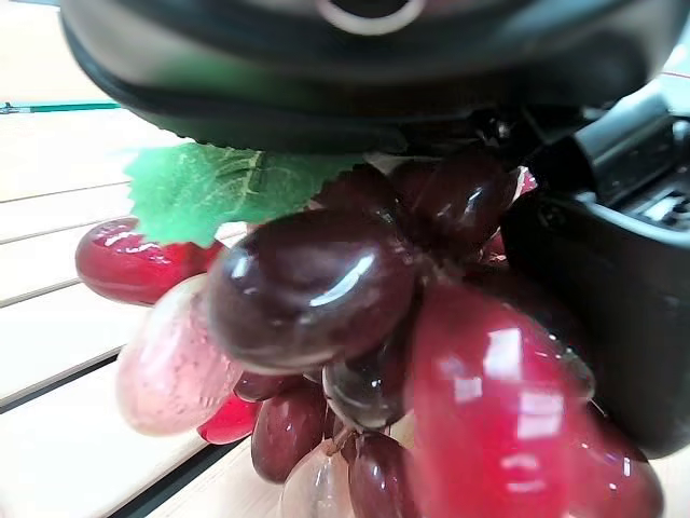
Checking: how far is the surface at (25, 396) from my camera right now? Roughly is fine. roughly 13 cm
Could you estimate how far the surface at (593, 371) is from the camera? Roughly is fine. roughly 7 cm
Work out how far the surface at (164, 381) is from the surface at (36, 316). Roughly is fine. roughly 18 cm
